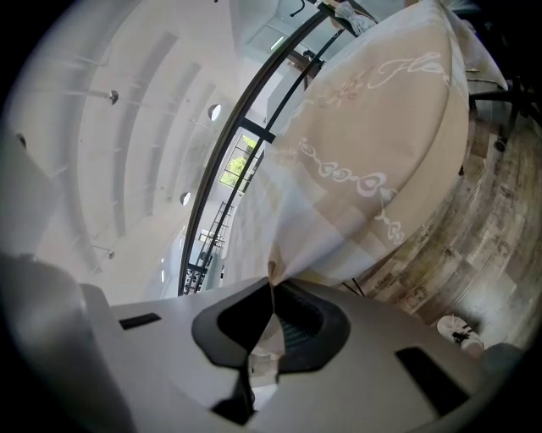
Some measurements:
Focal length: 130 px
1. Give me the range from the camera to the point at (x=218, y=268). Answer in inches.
about 29.6 in
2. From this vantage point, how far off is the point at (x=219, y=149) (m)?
about 0.664 m
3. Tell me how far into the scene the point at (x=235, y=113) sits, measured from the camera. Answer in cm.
about 58.2 cm
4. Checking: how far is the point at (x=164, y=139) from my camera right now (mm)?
about 2811 mm
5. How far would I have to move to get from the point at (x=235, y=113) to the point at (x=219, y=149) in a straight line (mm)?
about 221 mm
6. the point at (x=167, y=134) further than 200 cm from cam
yes
